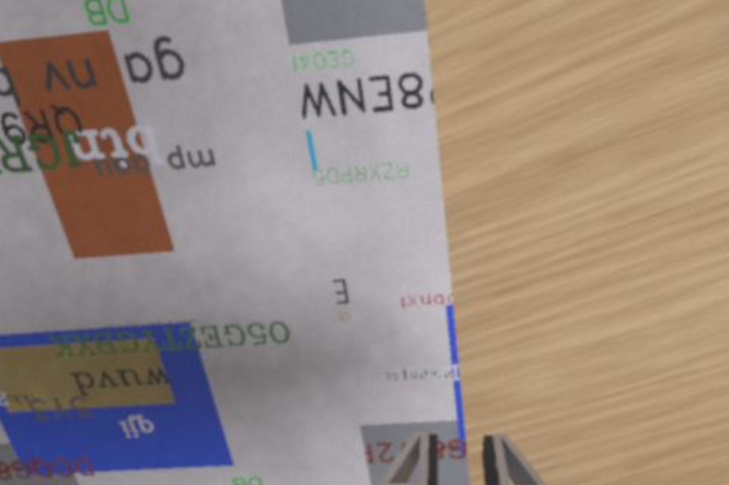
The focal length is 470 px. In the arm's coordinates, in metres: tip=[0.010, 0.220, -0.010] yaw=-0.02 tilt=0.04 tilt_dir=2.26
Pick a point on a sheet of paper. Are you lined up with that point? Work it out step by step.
Sheet of paper: pixel (175, 185)
Spot straight below the gripper: (457, 326)
Offset right in the picture ≈ -0.091 m
Offset up in the picture ≈ 0.047 m
Picture right, in the arm's axes = (cos(yaw), sin(yaw)) = (cos(-0.02), sin(-0.02)) = (1.000, -0.020)
Picture up, in the arm's axes = (-sin(yaw), cos(yaw)) = (0.020, 1.000)
Move = offset right × picture right + offset up × picture up = -0.091 × (1.000, -0.020) + 0.047 × (0.020, 1.000) = (-0.090, 0.049) m
New position = tip + move = (0.010, 0.220) + (-0.090, 0.049) = (-0.080, 0.269) m
Length of the move = √((-0.090)² + 0.049²) = 0.102 m
Lined up (within 0.02 m)? 0.102 ≥ 0.02, so no
